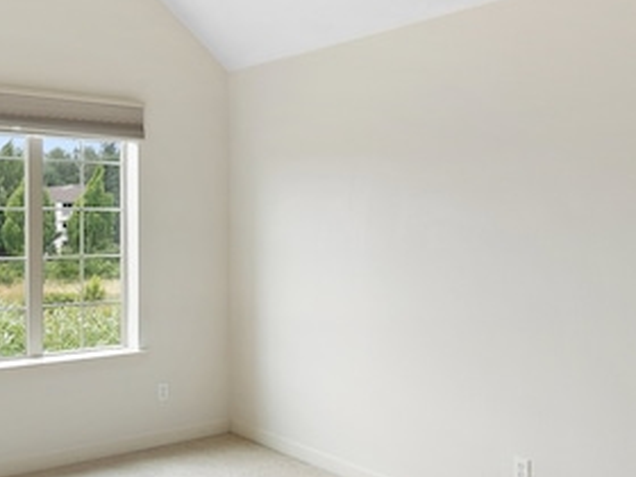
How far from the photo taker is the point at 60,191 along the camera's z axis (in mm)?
4216

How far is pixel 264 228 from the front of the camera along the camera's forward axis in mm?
4555

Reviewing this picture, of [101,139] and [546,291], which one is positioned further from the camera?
[101,139]

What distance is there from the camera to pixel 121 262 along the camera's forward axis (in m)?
4.49

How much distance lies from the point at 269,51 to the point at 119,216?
52.4 inches

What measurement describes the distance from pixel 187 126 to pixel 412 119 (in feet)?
5.16

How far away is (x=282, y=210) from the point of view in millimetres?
4430

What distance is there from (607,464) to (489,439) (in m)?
0.53

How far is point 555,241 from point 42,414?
278 cm

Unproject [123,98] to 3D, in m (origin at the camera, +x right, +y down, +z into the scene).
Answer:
(-1.13, -0.81, 4.29)

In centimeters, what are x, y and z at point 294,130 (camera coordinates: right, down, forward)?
(-15, -62, 433)

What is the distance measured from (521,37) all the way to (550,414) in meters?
1.55

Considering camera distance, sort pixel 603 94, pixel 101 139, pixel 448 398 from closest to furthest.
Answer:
pixel 603 94 → pixel 448 398 → pixel 101 139

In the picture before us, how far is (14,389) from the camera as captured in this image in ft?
13.0

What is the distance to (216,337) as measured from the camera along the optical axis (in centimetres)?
479

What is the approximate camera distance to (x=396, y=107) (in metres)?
3.74

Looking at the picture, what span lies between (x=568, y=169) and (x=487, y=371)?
3.11 ft

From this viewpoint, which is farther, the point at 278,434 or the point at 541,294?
the point at 278,434

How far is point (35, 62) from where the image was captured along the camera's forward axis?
394 centimetres

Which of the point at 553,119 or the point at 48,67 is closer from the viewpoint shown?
the point at 553,119

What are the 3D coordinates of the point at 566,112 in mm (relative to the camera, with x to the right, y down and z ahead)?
(975, -503, 3062)

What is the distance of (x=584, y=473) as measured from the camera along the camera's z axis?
307cm

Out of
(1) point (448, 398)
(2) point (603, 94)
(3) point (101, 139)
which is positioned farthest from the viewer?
(3) point (101, 139)
